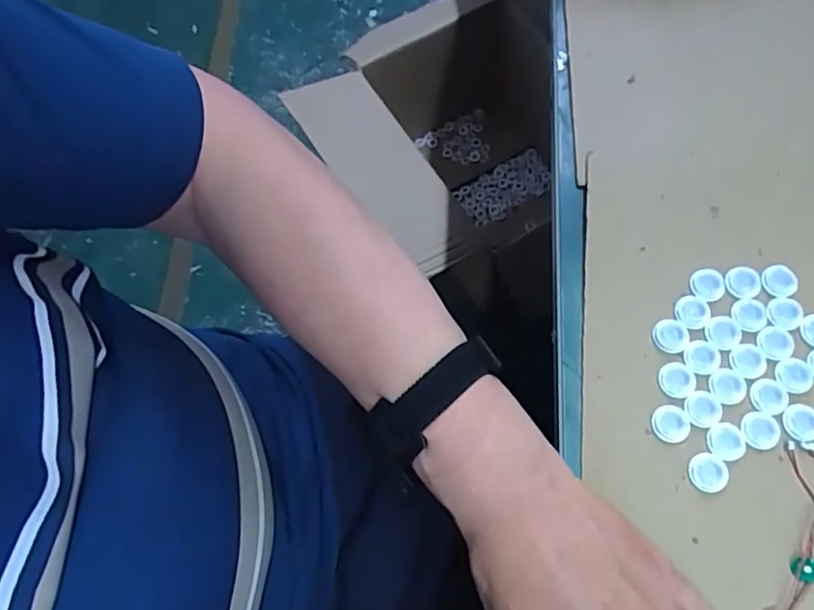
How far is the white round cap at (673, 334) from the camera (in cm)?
37.8
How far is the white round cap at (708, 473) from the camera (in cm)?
34.9
